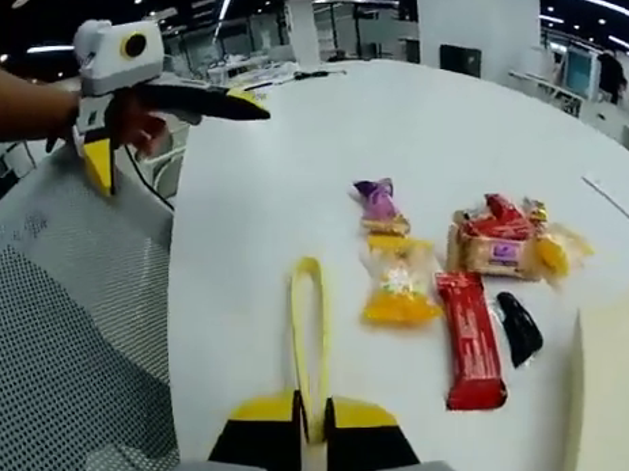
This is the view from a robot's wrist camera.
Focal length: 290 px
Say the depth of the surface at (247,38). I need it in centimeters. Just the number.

462.9

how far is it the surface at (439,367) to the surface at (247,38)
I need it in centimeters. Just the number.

620.8

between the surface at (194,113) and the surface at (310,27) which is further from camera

surface at (310,27)

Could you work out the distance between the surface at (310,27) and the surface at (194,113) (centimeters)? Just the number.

575.5

